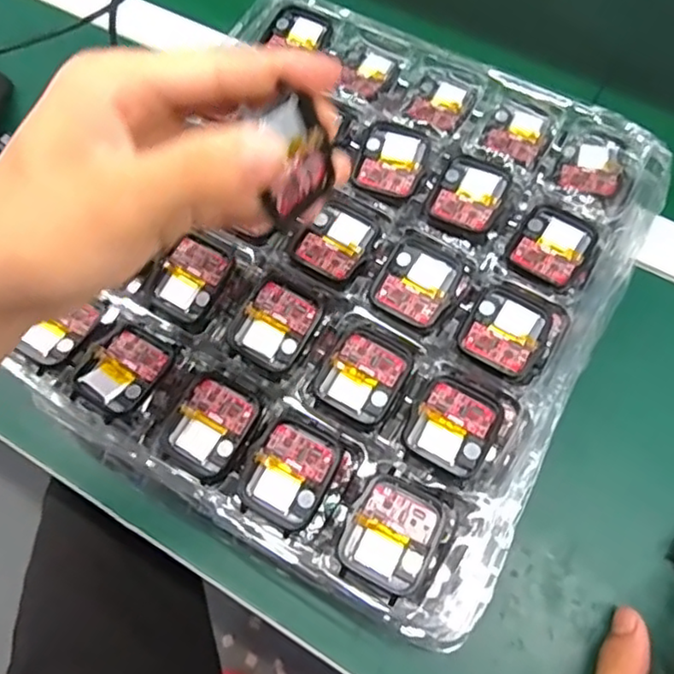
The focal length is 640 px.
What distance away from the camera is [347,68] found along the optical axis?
38.9 cm

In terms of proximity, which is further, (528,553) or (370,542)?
(528,553)

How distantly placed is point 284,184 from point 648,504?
0.266 metres

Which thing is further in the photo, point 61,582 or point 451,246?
point 61,582

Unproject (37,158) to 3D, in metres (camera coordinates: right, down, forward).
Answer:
(-0.098, -0.059, 0.209)

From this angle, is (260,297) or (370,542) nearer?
(370,542)

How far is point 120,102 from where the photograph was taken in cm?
21.3

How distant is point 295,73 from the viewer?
22.5cm

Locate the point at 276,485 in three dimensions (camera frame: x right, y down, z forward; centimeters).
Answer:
(-2.7, 6.5, 28.6)

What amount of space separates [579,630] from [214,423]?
8.54 inches

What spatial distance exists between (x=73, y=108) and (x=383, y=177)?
0.175 metres

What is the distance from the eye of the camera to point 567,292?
0.318 m

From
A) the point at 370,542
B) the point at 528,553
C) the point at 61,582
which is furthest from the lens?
the point at 61,582

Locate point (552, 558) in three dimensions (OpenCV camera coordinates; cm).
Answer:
(11.7, 12.0, 35.0)

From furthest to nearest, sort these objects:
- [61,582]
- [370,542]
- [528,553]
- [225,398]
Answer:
[61,582], [528,553], [225,398], [370,542]

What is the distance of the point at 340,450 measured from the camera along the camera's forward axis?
0.283m

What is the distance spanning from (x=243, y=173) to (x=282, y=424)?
127 mm

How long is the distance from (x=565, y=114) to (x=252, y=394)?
233mm

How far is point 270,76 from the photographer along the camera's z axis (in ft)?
0.733

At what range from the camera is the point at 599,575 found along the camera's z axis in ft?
1.132

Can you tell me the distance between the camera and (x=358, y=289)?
12.63 inches

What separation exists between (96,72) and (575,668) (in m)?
0.348

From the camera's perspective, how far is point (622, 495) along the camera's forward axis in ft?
1.157
